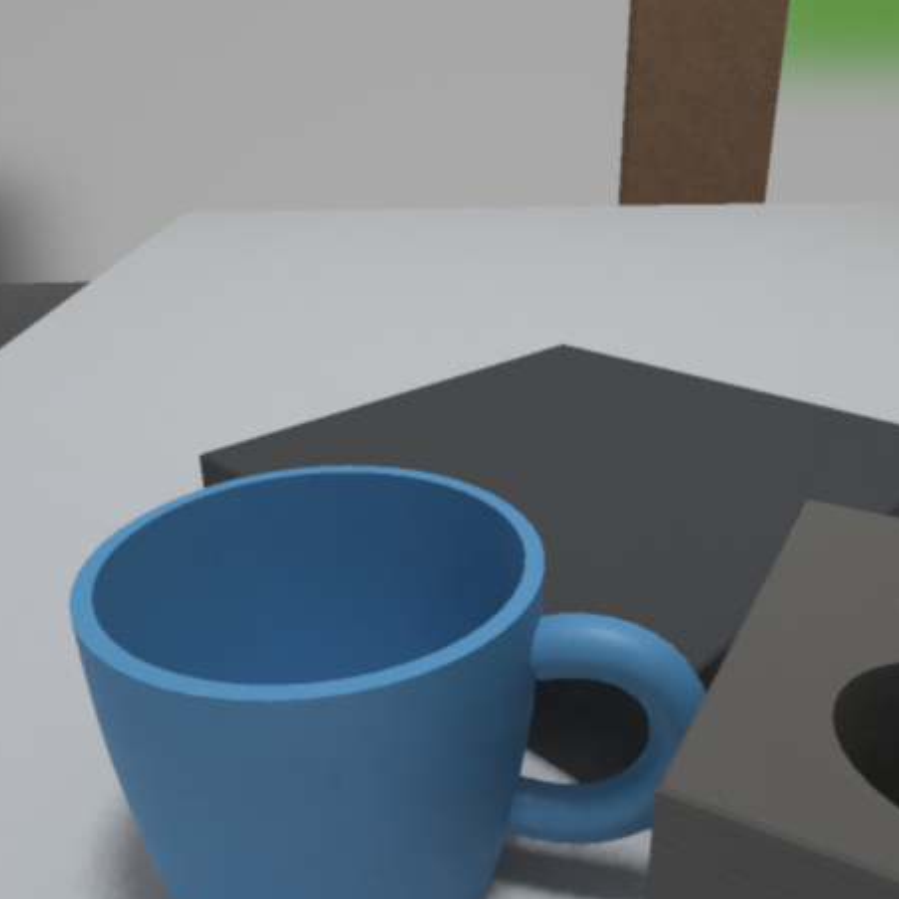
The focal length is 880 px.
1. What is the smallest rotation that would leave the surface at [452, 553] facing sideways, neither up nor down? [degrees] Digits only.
3
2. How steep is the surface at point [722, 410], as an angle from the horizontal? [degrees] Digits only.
0
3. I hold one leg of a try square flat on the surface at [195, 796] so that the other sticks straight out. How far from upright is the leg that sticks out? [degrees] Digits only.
86
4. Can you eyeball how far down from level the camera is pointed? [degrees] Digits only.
22
